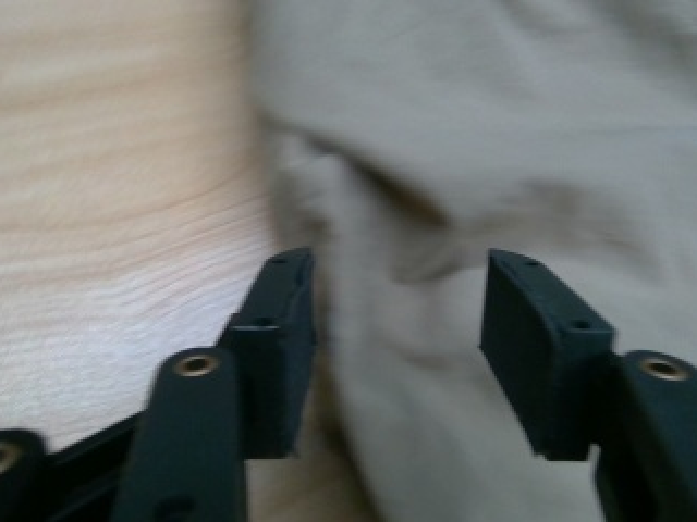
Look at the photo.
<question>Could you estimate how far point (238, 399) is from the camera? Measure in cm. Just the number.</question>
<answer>6.3</answer>
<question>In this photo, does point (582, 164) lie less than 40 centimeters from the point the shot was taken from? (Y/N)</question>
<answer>Y</answer>
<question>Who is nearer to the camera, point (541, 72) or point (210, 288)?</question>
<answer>point (210, 288)</answer>
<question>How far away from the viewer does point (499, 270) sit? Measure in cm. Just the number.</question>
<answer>9.1</answer>
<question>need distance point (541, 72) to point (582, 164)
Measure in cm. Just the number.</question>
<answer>4.9</answer>
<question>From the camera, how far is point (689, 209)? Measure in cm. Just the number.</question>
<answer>16.9</answer>
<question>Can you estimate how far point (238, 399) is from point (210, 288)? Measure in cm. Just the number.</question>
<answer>8.1</answer>
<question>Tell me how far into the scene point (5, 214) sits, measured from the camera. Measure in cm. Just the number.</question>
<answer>14.2</answer>
